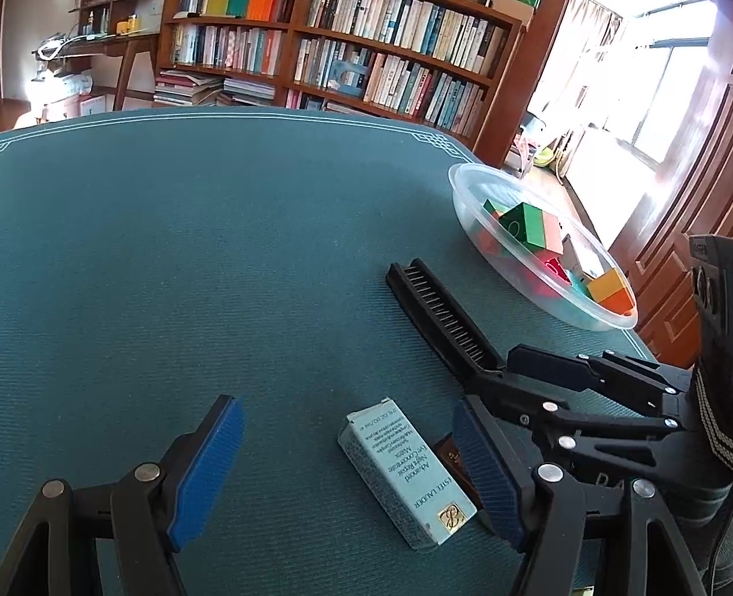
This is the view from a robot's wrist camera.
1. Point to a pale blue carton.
(405, 479)
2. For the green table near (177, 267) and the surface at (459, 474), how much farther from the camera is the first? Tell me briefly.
Estimated 5.5 cm.
